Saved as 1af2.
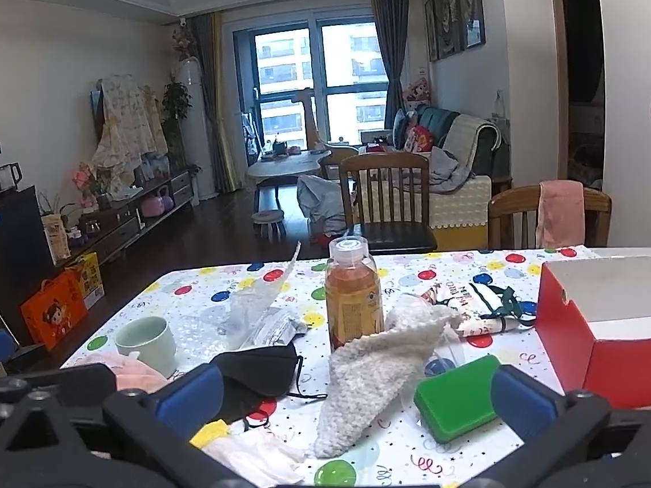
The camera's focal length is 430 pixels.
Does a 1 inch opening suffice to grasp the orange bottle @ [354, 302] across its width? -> no
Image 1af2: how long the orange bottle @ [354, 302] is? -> 4.5 inches
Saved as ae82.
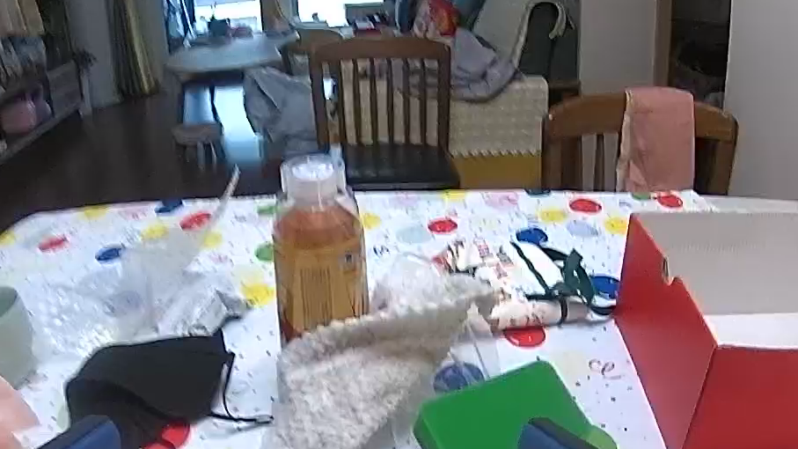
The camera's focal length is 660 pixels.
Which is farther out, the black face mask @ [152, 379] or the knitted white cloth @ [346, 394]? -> the black face mask
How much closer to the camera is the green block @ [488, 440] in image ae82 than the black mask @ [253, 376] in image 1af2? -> 4.8 inches
